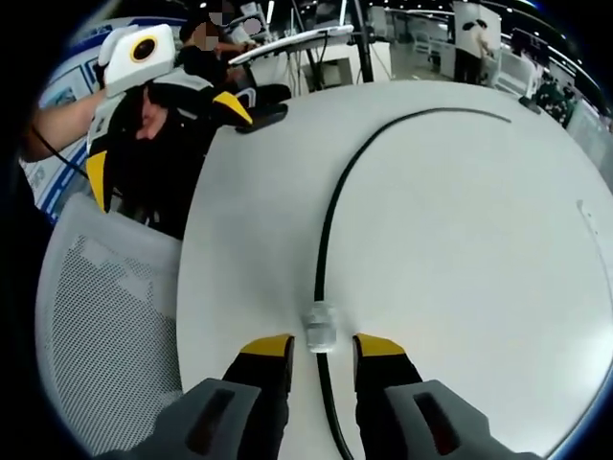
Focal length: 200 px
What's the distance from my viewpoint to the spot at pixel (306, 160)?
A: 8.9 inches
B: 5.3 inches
A
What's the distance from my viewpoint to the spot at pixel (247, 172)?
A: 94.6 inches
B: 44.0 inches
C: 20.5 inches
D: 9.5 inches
D
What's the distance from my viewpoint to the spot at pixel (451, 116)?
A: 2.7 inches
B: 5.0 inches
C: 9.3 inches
C
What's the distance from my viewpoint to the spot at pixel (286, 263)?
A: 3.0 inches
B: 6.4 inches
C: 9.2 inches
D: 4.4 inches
B
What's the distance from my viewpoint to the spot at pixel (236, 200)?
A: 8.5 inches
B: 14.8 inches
A
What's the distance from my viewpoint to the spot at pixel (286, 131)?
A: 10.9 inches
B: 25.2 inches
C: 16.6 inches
A
